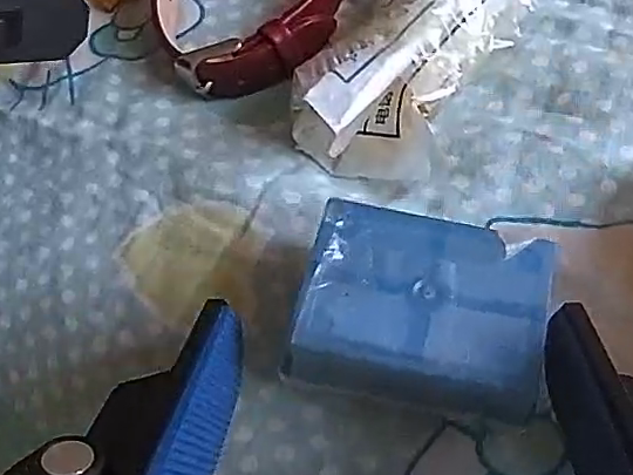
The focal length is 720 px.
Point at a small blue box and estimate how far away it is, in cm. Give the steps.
Position in the image: (422, 311)
Edge pixels: (303, 287), (544, 336)
Apparent size = √((544 − 303)² + (336 − 287)²) = 246 px
Actual size ≈ 4.0 cm
Depth = focal length × actual size / apparent size = 720 × 4.0 / 246 = 11.7 cm
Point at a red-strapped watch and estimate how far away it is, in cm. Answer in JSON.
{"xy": [233, 67], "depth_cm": 16.6}
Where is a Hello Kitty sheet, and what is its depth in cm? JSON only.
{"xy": [70, 189], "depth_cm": 16.2}
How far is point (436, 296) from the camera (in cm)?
11.6
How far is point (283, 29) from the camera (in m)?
0.17
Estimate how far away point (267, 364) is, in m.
0.13
